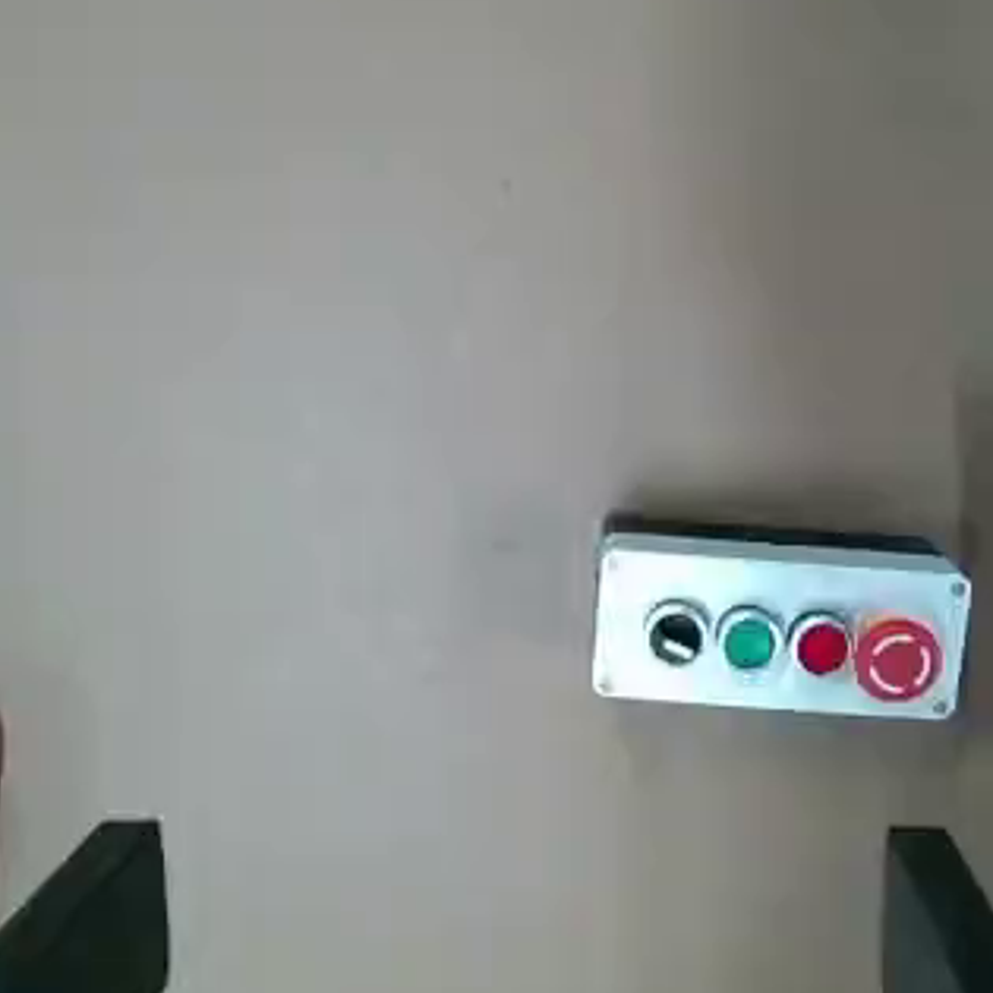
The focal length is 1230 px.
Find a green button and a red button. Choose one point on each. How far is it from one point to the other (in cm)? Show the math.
Green button: at (751, 638), depth ≈ 55.3 cm
Red button: at (896, 650), depth ≈ 54.6 cm
Gap in the image plane ≈ 6.4 cm
Depth gap = 55.3 - 54.6 = 0.7 cm
Distance = √(gap in the image plane² + depth gap²) = √(6.4² + 0.7²) = 6.4 cm
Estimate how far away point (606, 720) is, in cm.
64.1
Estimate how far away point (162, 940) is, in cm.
14.3
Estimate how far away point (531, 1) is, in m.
0.577
